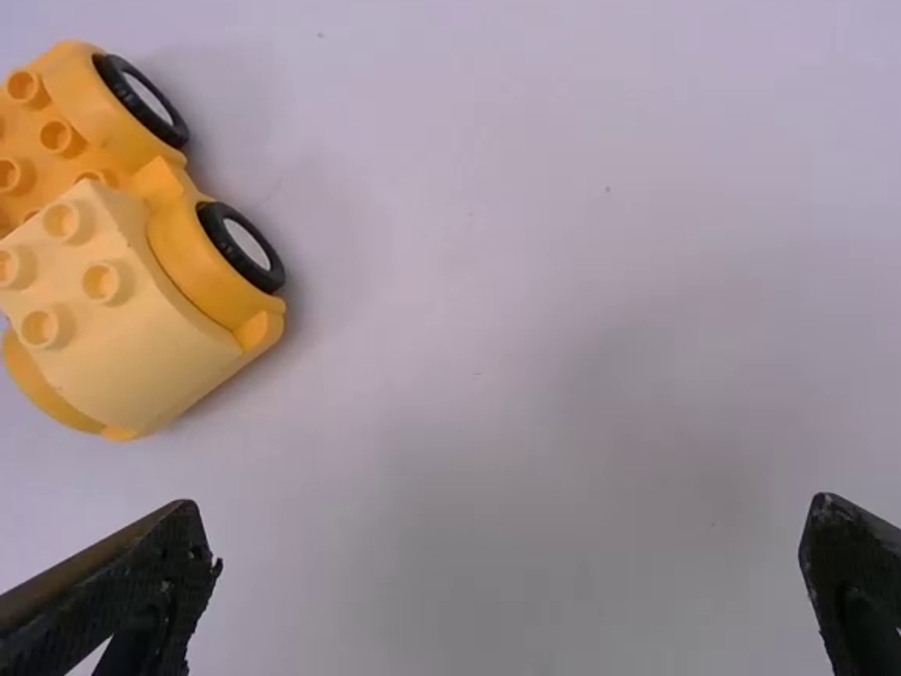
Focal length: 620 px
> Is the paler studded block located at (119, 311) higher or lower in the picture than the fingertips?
Higher
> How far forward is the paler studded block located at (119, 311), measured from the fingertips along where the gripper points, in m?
0.045 meters
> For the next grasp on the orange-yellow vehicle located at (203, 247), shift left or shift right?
Left
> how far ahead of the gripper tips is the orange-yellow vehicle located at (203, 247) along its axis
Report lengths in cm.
5.7 centimeters
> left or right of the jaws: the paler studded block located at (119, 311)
Left
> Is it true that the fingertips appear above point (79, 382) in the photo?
No
